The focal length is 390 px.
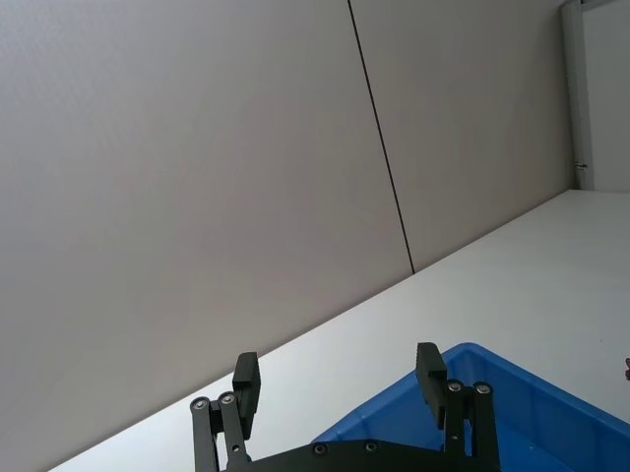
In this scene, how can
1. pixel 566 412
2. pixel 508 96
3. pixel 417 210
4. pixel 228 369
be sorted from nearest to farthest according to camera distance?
pixel 566 412, pixel 228 369, pixel 417 210, pixel 508 96

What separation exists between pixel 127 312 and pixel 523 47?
74.5cm

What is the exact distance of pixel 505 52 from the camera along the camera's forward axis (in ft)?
2.141

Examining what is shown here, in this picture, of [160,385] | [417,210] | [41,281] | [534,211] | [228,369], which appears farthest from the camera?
[534,211]

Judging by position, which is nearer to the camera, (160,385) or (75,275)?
(75,275)

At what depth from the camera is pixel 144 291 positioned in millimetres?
460

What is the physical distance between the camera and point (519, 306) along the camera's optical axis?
0.490 m

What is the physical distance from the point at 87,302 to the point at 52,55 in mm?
266

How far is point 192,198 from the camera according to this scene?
476mm

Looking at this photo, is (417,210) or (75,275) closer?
(75,275)

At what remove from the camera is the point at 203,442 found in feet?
0.473

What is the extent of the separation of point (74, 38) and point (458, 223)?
60.1cm

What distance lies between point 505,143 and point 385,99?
0.264 metres

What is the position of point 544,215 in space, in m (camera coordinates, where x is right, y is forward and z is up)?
(0.418, 0.706, 0.026)

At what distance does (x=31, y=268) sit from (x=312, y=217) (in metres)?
0.334

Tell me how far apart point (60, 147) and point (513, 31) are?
0.701m

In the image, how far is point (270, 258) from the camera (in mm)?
530

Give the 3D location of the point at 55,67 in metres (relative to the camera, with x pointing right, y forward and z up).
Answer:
(-0.273, 0.401, 0.170)

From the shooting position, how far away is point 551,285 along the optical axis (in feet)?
1.675

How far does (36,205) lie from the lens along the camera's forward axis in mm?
409

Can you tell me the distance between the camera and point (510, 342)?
1.426 feet

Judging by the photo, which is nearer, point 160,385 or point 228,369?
point 160,385

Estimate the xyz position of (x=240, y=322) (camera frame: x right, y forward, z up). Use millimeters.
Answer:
(-102, 523, -124)
